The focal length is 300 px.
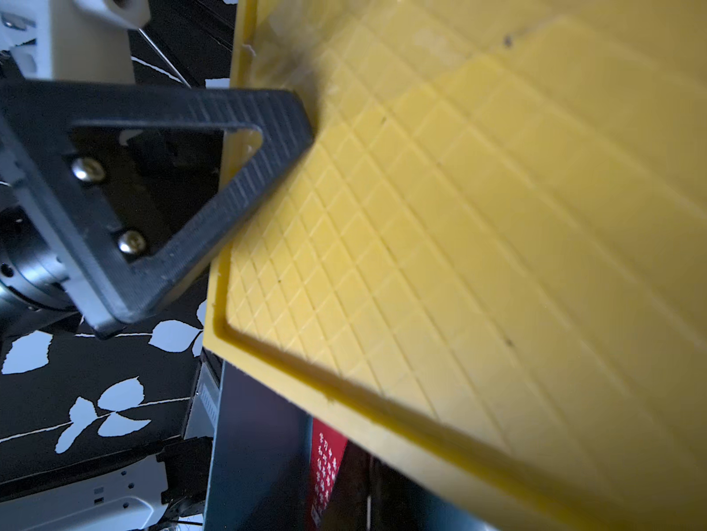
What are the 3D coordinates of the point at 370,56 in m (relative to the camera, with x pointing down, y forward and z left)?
(-0.046, 0.071, -0.004)

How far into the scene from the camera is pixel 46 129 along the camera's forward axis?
75 mm

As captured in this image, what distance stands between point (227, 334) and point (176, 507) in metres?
0.41

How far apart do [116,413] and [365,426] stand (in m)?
0.82

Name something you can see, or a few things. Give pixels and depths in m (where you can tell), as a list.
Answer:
- housing (496,206): 0.046 m
- card (327,459)

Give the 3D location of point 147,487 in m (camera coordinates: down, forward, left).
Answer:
(0.249, 0.359, 0.247)

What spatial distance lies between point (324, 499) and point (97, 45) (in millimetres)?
211

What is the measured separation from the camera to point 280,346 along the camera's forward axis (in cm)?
8.7

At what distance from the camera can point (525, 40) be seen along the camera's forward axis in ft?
0.15

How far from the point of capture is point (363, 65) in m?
0.07

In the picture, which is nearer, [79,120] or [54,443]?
[79,120]

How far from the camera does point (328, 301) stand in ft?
0.24

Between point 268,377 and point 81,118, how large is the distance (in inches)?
3.03

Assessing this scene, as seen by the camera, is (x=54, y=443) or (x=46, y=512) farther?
(x=54, y=443)

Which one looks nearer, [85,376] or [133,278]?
[133,278]

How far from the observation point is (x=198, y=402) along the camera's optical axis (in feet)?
2.31

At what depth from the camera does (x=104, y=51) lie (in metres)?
0.12

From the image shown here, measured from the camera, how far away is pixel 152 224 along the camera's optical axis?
0.306ft
